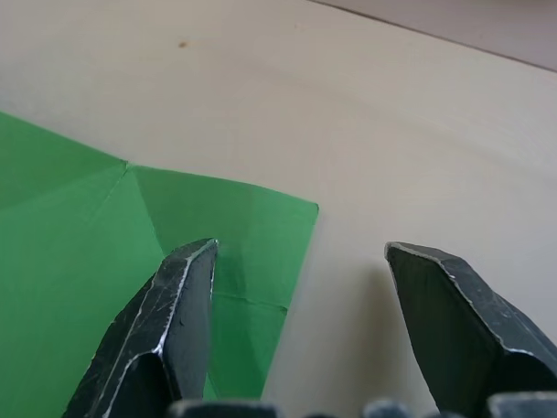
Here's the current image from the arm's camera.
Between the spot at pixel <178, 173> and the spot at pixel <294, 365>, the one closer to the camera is the spot at pixel <294, 365>.
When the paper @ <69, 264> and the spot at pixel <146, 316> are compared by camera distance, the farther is the paper @ <69, 264>.
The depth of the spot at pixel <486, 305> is 0.066 metres.
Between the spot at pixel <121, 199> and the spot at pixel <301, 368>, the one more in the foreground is the spot at pixel <301, 368>.
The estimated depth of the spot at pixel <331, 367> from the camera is 0.096 metres.
